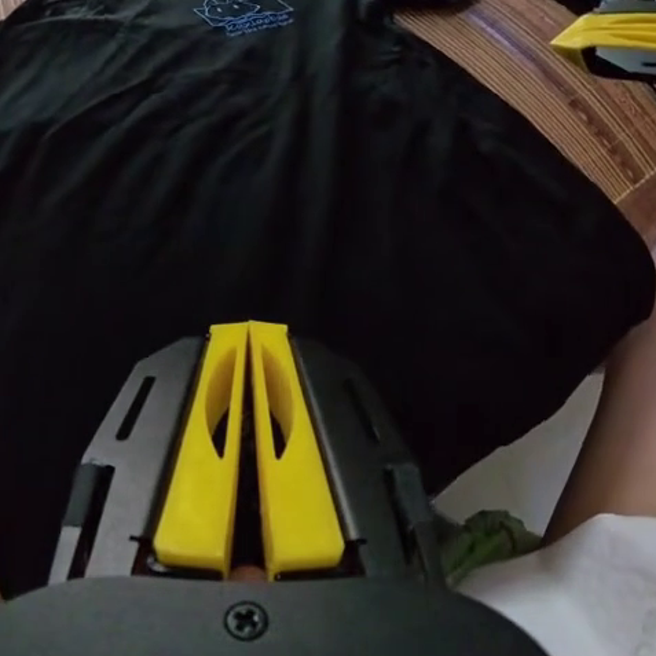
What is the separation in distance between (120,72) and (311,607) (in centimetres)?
46.7

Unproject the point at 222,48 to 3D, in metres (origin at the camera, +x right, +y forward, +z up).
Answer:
(-0.103, 0.355, 0.312)

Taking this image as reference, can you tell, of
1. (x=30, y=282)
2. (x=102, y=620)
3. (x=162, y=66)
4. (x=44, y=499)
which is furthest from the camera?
(x=162, y=66)

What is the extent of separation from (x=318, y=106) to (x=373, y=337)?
23.2 cm

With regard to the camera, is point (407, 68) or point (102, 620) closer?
point (102, 620)

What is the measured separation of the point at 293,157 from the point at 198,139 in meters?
0.09

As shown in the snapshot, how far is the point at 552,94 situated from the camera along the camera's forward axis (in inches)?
16.78

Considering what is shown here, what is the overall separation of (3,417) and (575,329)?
1.644 feet

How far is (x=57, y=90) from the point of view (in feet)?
1.00

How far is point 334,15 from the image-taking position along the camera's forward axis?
0.40m

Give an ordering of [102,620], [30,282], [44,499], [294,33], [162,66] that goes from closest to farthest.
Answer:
[102,620]
[44,499]
[30,282]
[162,66]
[294,33]

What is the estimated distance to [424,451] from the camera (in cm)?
28.7

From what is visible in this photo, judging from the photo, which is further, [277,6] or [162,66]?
[277,6]

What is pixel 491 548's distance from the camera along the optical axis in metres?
0.49

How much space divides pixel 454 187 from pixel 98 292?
1.065 feet

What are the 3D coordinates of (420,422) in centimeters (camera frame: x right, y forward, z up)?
(7.0, 28.4, -6.9)

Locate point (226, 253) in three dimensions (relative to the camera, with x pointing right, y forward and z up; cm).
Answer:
(-7.7, 28.6, 5.8)

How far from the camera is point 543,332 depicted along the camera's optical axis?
1.070 feet

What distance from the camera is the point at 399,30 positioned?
0.40 m

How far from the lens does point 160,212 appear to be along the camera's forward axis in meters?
0.29

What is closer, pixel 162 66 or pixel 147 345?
pixel 147 345

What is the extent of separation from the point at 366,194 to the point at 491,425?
221 mm

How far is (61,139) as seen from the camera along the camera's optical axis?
0.940 feet
